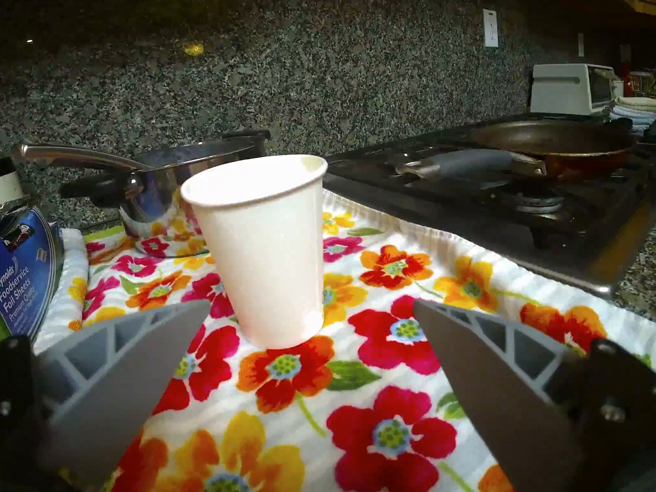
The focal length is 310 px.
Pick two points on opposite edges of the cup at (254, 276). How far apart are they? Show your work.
Actual size ≈ 12.5 cm
Edges: (254, 158), (254, 344)
Apparent size = 344 - 158 = 186 px
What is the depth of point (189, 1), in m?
0.489
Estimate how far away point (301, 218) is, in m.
0.161
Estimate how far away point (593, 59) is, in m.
1.278
